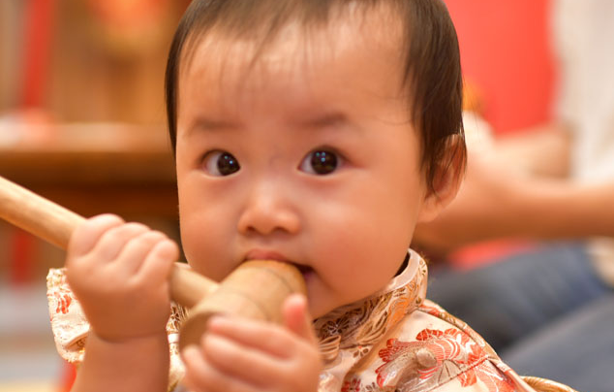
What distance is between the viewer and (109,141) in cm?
262

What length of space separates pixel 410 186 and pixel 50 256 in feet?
12.0

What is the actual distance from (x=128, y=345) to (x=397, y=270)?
165mm

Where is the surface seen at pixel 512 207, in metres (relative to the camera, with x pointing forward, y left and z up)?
(1.13, -0.23, -0.01)

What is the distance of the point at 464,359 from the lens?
22.5 inches

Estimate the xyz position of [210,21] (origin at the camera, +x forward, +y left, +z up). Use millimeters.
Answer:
(547, 51, 92)

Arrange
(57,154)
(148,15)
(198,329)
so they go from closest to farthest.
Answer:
(198,329), (57,154), (148,15)

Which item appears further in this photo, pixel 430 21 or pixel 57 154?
pixel 57 154

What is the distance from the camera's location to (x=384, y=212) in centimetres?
54

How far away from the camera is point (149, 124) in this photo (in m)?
4.05

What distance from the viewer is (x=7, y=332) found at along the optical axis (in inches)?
124

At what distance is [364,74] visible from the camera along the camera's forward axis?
526 millimetres

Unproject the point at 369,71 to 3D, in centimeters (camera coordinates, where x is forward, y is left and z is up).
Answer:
(53, -3, 6)

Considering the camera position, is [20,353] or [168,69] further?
[20,353]

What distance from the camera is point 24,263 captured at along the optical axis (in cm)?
397

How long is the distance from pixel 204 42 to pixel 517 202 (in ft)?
2.15

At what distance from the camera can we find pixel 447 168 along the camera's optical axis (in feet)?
1.94

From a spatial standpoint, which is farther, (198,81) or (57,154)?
(57,154)

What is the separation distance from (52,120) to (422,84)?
3604 mm

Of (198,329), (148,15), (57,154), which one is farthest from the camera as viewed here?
(148,15)

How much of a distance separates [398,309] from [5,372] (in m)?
2.21

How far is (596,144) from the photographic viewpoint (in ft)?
4.54

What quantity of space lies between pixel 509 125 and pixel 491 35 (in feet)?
0.75
